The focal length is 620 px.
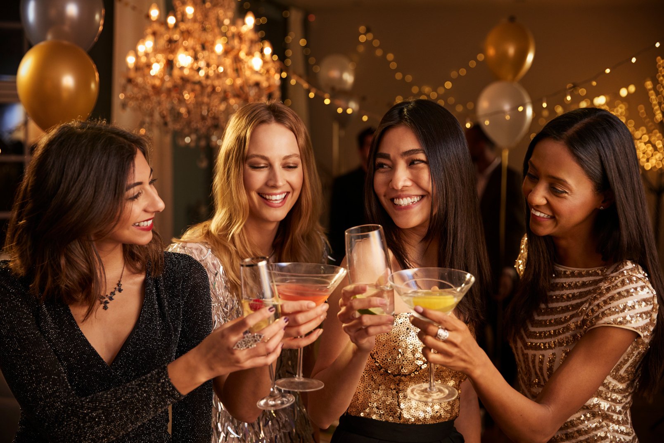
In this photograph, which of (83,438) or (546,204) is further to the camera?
(546,204)

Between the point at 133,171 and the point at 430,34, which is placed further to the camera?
the point at 430,34

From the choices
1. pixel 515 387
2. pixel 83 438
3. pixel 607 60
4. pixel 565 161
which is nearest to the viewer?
pixel 83 438

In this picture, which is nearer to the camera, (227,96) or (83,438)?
(83,438)

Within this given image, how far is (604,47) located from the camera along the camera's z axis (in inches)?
356

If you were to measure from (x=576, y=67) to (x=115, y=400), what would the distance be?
354 inches

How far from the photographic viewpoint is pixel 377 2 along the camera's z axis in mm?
9445

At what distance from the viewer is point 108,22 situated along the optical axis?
6.48 m

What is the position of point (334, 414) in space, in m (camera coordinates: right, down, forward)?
(0.01, 0.58, 1.89)

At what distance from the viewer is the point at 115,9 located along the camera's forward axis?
20.7ft

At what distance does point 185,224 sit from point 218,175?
539 centimetres

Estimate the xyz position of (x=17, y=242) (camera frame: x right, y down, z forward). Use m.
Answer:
(-0.90, 0.06, 1.79)

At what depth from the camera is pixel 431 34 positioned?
9648 millimetres

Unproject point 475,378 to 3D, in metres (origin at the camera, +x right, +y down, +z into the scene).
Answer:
(0.39, 0.42, 1.69)

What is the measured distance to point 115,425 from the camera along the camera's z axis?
1.59m

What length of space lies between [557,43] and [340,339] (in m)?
8.48

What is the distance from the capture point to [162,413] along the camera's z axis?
6.12 ft

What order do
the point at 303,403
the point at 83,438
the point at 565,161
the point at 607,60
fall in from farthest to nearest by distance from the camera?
the point at 607,60
the point at 303,403
the point at 565,161
the point at 83,438

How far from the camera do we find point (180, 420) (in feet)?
6.28

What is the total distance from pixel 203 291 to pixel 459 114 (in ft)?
24.9

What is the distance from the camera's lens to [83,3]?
145 inches

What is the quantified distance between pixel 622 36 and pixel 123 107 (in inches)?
285

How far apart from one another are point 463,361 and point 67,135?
4.07ft
